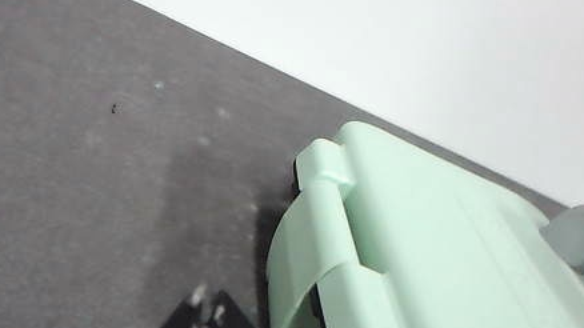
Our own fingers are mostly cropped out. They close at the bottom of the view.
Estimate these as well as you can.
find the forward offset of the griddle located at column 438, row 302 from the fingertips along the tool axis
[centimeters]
Looks like 11.8 centimeters.
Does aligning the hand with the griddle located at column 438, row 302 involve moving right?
Yep
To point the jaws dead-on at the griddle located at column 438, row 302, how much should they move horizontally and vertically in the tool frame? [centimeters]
It's 9.7 centimeters right and 7.4 centimeters down.
